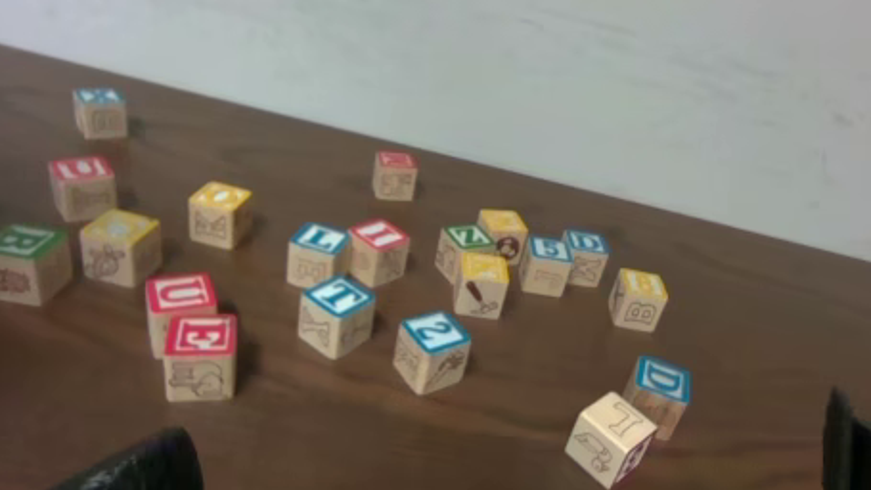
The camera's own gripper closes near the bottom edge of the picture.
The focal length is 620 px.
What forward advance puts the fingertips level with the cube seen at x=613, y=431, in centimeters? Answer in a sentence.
For the fingertips to be even with the cube seen at x=613, y=431, the arm must advance 17.3 cm.
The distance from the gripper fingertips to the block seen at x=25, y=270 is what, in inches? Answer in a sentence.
The Euclidean distance from the gripper fingertips to the block seen at x=25, y=270 is 13.0 in.
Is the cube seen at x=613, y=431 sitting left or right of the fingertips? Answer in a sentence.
Compared with the jaws, the cube seen at x=613, y=431 is off to the right.
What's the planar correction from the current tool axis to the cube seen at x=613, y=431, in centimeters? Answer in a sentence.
Aligning the claw with the cube seen at x=613, y=431 in the gripper frame takes 5.1 cm right and 13.5 cm down.
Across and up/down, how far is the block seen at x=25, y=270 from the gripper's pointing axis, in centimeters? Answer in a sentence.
To center the block seen at x=25, y=270 on the tool axis, the gripper moves 24.7 cm left and 6.5 cm down.
